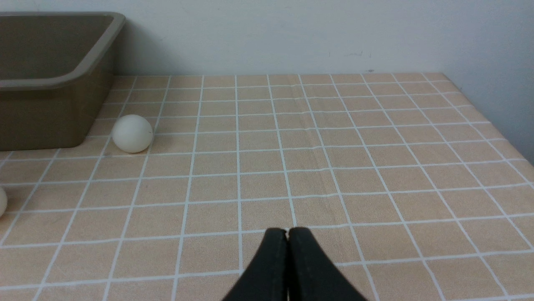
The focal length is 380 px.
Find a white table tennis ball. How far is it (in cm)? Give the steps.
Location: (132, 134)
Endpoints: (122, 150), (142, 117)
Span in the image = √((142 - 122)² + (150 - 117)²) = 39 px
True span ≈ 4.1 cm
Depth = focal length × true span / span in the image = 380 × 4.1 / 39 = 39.9 cm
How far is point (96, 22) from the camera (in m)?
0.504
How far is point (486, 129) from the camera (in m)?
0.450
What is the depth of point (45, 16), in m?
0.498
